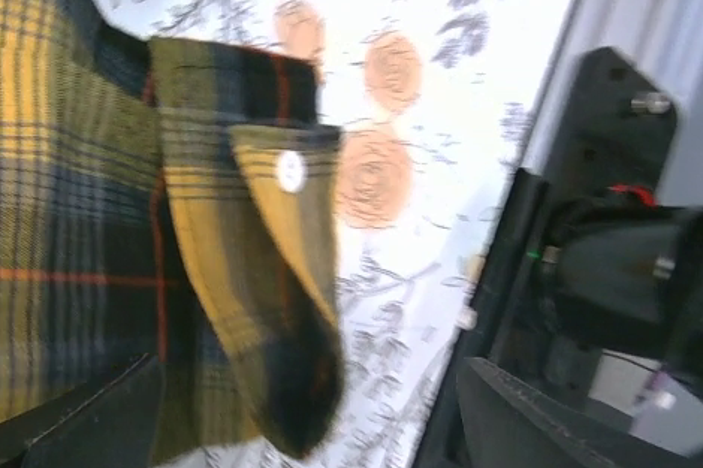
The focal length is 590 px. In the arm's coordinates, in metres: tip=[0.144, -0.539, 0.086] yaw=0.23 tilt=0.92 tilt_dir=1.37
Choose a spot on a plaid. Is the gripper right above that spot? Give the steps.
Plaid: at (68, 207)
Where the gripper would land: (278, 358)
Gap right in the image ≈ -0.055 m
Gap up in the image ≈ 0.040 m
Image right, in the arm's axes = (cos(yaw), sin(yaw)) = (cos(0.23), sin(0.23)) = (0.974, 0.228)
Image up, in the arm's axes = (-sin(yaw), cos(yaw)) = (-0.228, 0.974)
Move = gap right × image right + gap up × image up = -0.055 × (0.974, 0.228) + 0.040 × (-0.228, 0.974) = (-0.063, 0.026) m
New position = tip + move = (0.144, -0.539) + (-0.063, 0.026) = (0.081, -0.513) m
Length of the move = √((-0.063)² + 0.026²) = 0.068 m
Lined up (within 0.02 m)? 0.068 ≥ 0.02, so no
